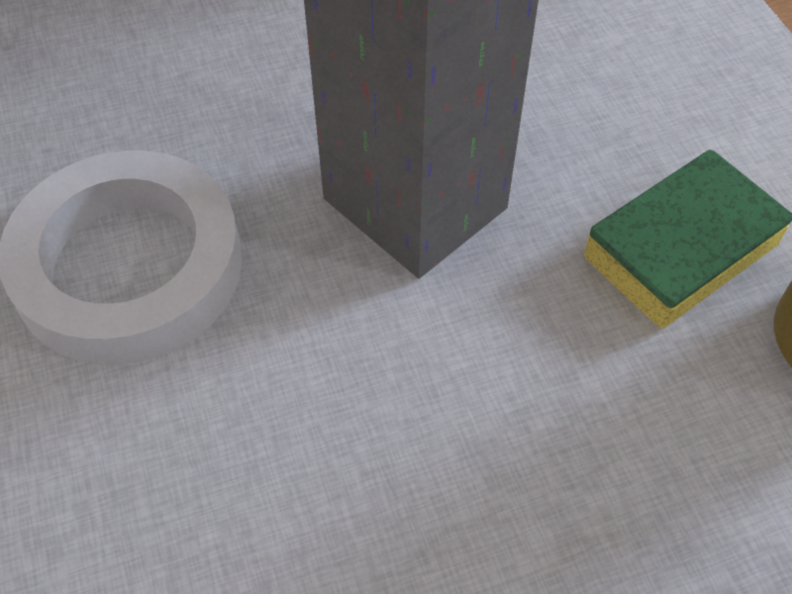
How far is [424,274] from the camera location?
0.497 meters

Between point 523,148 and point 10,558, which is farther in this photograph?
point 523,148

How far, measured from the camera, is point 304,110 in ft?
1.840

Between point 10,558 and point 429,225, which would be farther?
point 429,225

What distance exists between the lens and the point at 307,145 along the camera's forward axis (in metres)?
0.546

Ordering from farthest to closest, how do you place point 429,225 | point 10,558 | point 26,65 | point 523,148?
point 26,65 > point 523,148 > point 429,225 > point 10,558

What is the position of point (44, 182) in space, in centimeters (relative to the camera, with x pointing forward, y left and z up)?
(50.0, 17.9, 5.8)

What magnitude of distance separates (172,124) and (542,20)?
0.231 metres

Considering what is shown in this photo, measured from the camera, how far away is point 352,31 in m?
0.400

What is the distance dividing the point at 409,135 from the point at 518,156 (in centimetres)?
14.0

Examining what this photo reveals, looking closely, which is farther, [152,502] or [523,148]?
[523,148]

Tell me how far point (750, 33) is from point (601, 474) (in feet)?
1.020

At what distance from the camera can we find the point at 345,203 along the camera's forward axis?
50.7 centimetres

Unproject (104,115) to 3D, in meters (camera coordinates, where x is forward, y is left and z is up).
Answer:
(0.559, 0.165, 0.103)

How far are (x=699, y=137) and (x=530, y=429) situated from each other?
0.209m

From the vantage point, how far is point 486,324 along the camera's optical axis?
48.2cm

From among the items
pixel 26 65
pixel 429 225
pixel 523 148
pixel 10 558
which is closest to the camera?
pixel 10 558

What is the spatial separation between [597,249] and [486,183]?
0.211 feet

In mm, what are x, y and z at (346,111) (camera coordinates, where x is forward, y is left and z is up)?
(445, 22, 84)

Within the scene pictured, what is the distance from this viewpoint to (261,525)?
0.426 meters

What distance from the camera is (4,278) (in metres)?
0.468

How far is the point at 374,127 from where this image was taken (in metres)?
0.435

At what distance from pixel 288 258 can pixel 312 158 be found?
0.223 ft
